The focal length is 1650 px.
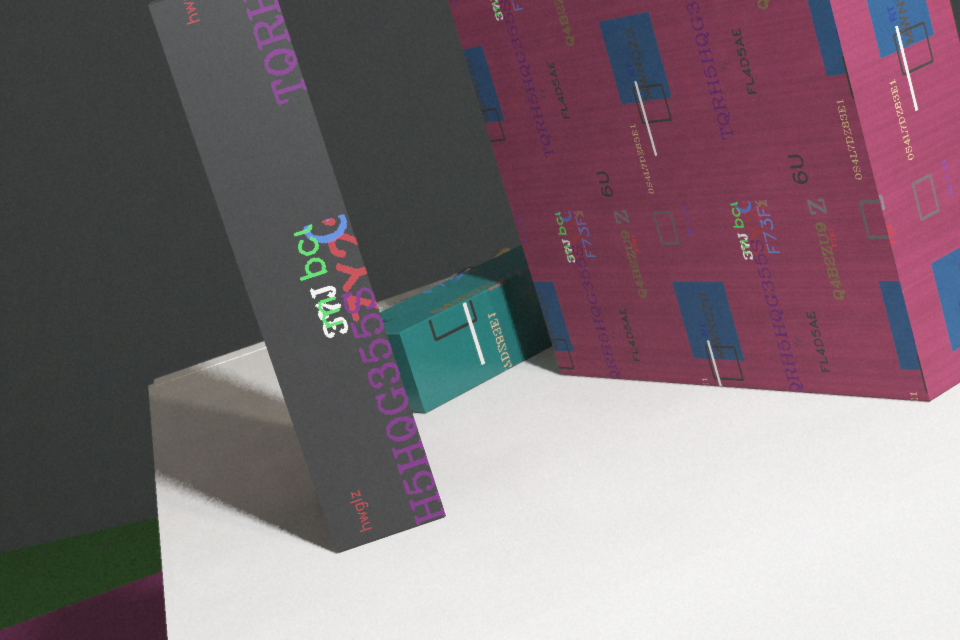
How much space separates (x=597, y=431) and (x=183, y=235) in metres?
3.430

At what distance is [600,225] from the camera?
0.630 meters

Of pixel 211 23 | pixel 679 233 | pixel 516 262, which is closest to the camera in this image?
pixel 211 23

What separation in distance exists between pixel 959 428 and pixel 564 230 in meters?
0.196

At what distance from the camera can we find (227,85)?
1.728ft

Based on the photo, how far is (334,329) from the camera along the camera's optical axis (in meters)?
0.546

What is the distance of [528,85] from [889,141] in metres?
0.162

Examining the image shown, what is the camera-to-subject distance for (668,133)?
58.1 centimetres

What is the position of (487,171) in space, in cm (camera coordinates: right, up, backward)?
(1.7, 33.7, -375.5)

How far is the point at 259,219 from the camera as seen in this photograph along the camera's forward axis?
536 millimetres

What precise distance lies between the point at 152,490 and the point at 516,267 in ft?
11.642

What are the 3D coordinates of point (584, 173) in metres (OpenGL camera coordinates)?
(0.040, 0.055, -0.626)

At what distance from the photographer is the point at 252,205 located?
53.5 cm

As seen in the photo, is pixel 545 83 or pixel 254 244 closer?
pixel 254 244

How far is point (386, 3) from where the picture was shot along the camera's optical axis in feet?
12.101

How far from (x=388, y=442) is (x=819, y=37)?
19.2 centimetres

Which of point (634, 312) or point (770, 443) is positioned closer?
point (770, 443)

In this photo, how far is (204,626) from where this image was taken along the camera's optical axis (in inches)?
21.04

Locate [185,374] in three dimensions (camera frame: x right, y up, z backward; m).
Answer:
(-0.162, -0.030, -0.912)

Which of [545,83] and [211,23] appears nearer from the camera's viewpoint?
[211,23]

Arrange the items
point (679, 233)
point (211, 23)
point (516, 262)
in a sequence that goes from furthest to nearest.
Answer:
point (516, 262)
point (679, 233)
point (211, 23)

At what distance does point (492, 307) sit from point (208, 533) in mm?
165

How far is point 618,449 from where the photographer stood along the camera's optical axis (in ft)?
1.898
